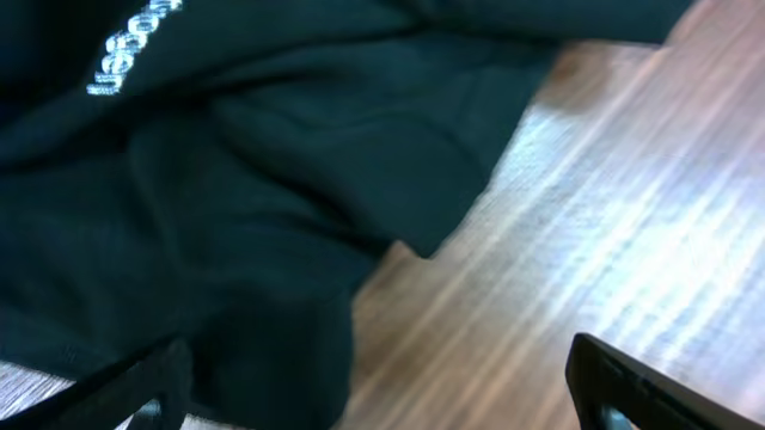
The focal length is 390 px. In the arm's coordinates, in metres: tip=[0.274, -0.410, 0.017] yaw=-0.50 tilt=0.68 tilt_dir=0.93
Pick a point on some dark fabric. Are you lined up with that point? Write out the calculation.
Dark fabric: pixel (213, 192)
Spot straight below the gripper: (369, 341)
Offset right in the picture: about -0.050 m
Offset up in the picture: about 0.044 m
Picture right, in the arm's axes = (cos(yaw), sin(yaw)) = (cos(-0.50), sin(-0.50)) = (0.878, -0.479)
Picture up, in the arm's axes = (-sin(yaw), cos(yaw)) = (0.479, 0.878)
Move = offset right * picture right + offset up * picture up = -0.050 * (0.878, -0.479) + 0.044 * (0.479, 0.878) = (-0.023, 0.063) m
New position = tip + move = (0.274, -0.410) + (-0.023, 0.063) = (0.251, -0.347) m
Distance to move = sqrt((-0.023)^2 + 0.063^2) = 0.067 m
Lined up (within 0.02 m)? 0.067 >= 0.02, so no
